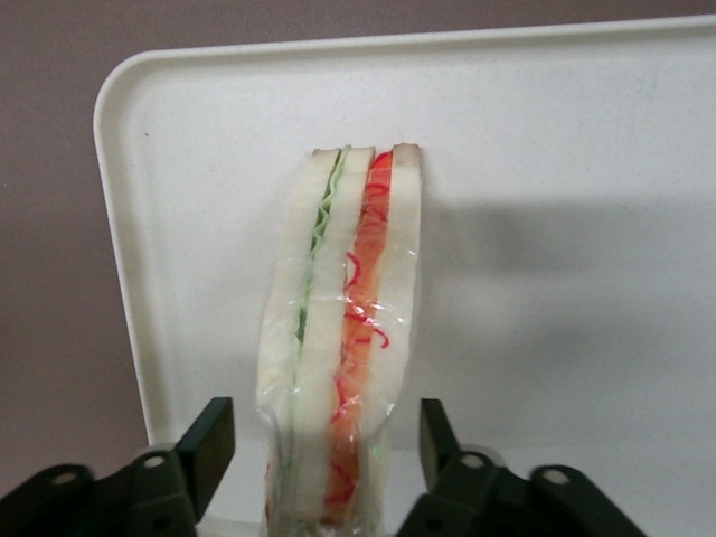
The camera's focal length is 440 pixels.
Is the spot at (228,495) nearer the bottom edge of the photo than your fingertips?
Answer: Yes.
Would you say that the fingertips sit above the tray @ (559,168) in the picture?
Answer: No.
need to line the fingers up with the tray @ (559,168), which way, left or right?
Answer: Right, that's it.
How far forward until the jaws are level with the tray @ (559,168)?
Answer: Around 0.029 m forward.
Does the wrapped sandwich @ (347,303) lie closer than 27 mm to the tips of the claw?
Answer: no
